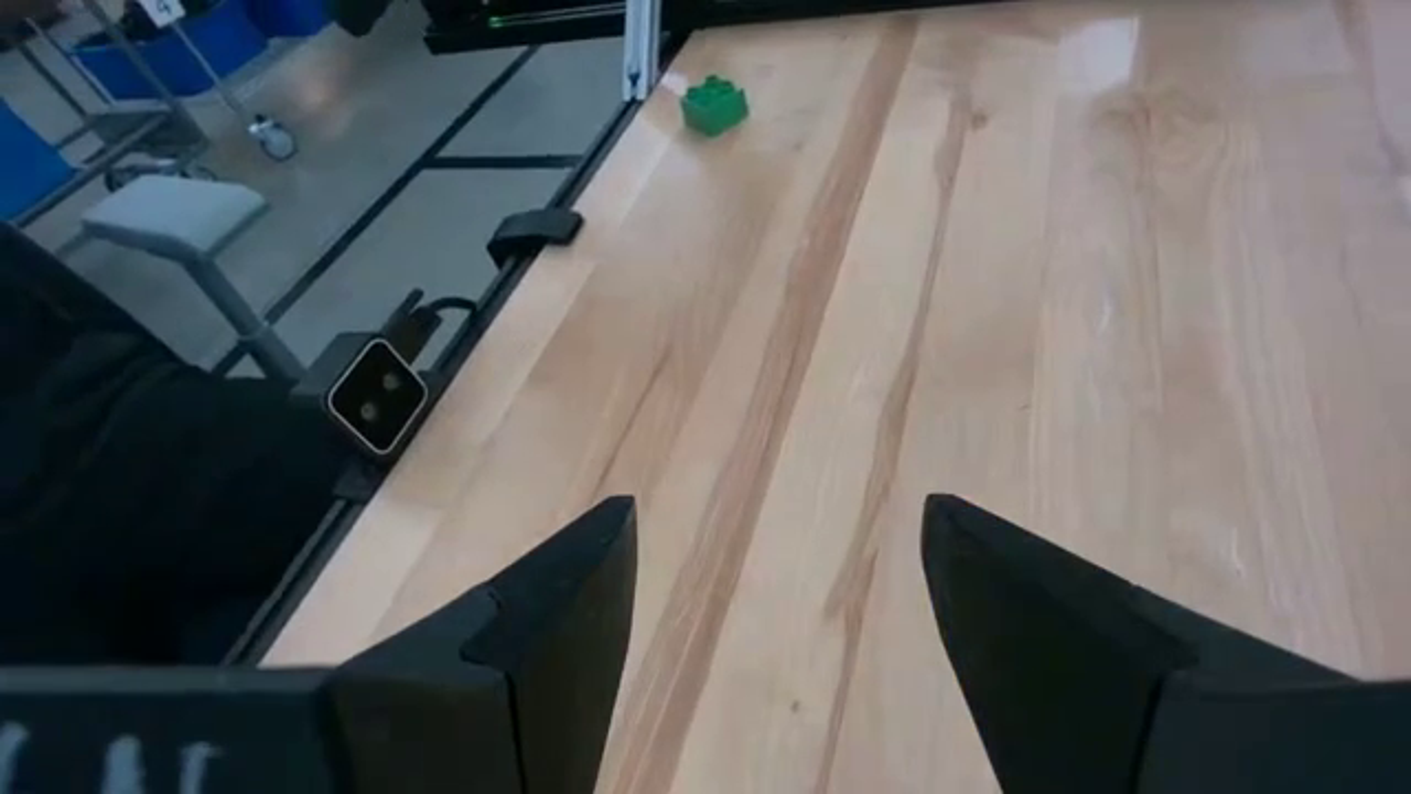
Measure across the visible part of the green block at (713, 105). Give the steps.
Physical size ~ 4.1 cm
Edges: (687, 121), (742, 88)
Apparent size = sqrt((742 - 687)**2 + (121 - 88)**2) = 64 px
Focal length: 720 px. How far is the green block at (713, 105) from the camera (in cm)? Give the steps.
Distance from the camera = focal length * physical size / apparent size = 720 * 4.1 / 64 = 46.1 cm
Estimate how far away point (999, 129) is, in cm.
39.8
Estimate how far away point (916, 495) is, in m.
0.27
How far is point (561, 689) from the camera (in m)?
0.07
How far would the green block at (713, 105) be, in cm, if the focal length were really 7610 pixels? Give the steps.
Distance from the camera = focal length * physical size / apparent size = 7610 * 4.1 / 64 = 487.5 cm
